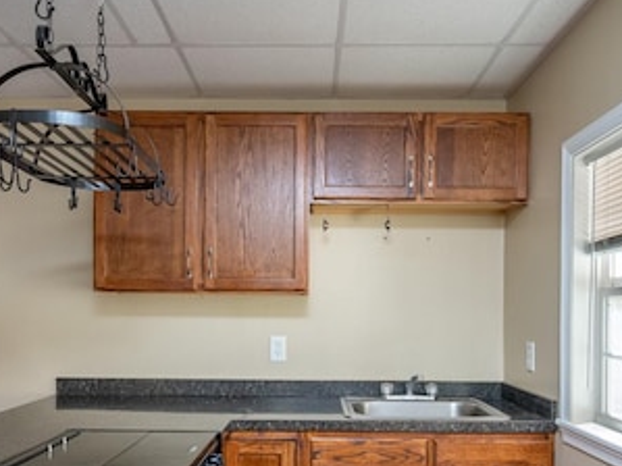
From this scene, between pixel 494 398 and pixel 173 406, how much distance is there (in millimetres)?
1524

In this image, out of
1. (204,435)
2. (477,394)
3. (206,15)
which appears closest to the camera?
(204,435)

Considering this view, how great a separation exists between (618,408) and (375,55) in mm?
1623

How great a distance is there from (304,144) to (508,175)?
0.90m

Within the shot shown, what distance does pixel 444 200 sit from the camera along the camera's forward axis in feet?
8.77

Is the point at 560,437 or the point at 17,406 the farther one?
the point at 17,406

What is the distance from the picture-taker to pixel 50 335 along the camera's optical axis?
2.86 m

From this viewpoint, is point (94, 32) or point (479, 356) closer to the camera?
point (94, 32)

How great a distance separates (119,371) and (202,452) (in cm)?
132

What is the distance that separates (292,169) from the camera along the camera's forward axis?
270cm

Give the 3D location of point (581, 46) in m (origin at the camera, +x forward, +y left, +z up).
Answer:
(2.23, -0.94, 0.62)

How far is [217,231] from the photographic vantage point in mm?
2663

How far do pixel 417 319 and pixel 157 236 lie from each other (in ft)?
4.27

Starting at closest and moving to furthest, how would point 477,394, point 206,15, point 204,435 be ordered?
point 204,435 < point 206,15 < point 477,394

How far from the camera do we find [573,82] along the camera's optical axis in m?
2.29

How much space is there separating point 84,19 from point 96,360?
4.98 ft

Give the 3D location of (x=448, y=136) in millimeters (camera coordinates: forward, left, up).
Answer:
(2719, -599, 395)

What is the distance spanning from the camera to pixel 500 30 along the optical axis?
2346mm

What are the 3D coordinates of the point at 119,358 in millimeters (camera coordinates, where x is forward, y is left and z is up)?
(2855, 953, -638)

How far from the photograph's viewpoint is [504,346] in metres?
2.84

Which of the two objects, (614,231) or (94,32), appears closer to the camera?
(614,231)

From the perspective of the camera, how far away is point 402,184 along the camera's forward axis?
2.68 m

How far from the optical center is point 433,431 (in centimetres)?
223
